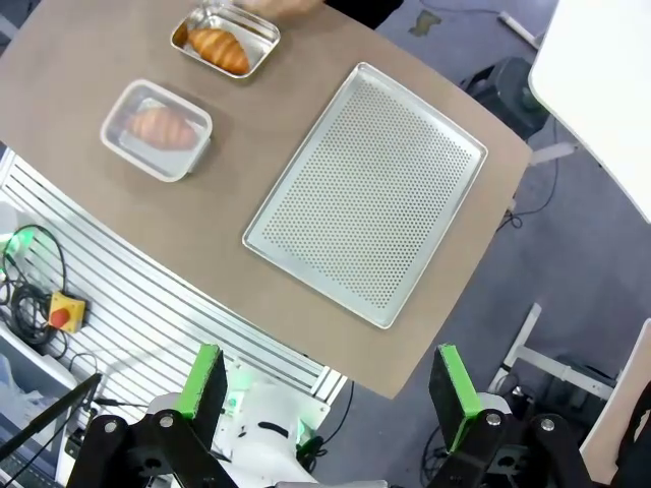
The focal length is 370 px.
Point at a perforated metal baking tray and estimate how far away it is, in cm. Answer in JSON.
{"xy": [371, 193], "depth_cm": 65.0}
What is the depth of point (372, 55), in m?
0.644
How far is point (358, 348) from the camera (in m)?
0.658
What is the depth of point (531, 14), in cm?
161.9
